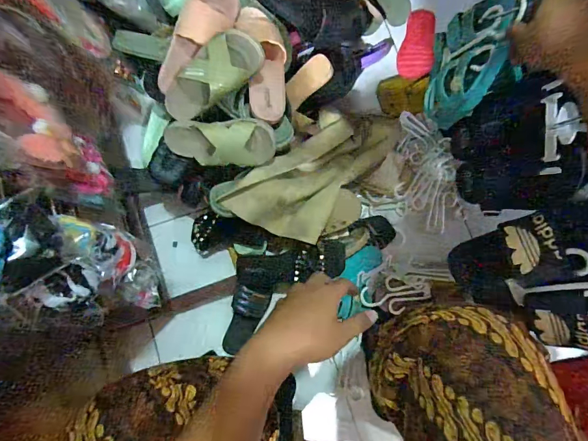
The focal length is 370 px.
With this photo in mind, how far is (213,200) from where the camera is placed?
2.358 feet

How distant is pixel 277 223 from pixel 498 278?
38.3cm

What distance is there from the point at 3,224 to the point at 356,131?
0.627m

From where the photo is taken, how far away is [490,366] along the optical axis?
1.060 feet

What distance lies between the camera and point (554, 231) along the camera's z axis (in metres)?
0.468

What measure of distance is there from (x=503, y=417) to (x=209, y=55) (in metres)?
0.615

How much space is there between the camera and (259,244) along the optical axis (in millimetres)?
852

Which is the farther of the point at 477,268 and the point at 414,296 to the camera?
the point at 414,296

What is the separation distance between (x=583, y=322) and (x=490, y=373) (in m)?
0.243

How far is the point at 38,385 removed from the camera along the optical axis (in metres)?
0.440

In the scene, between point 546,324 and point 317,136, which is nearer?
point 546,324

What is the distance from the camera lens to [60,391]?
1.527 ft

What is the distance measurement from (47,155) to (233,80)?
30.2cm

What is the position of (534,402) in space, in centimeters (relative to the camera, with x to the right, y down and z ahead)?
(20.1, 15.3, 30.9)

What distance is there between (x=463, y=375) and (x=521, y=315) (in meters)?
0.247

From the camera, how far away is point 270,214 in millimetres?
717

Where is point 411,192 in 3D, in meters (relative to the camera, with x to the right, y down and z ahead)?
(0.282, -0.066, 0.887)

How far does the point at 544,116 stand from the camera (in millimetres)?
467

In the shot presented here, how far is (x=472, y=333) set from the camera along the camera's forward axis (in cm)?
34.9

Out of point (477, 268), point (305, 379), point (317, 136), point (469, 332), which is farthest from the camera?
point (305, 379)

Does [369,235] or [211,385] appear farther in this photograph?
[369,235]

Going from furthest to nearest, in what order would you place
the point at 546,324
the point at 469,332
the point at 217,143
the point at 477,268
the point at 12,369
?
the point at 217,143 → the point at 477,268 → the point at 546,324 → the point at 12,369 → the point at 469,332

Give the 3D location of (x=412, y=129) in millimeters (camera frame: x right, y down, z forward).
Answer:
(282, -217, 883)
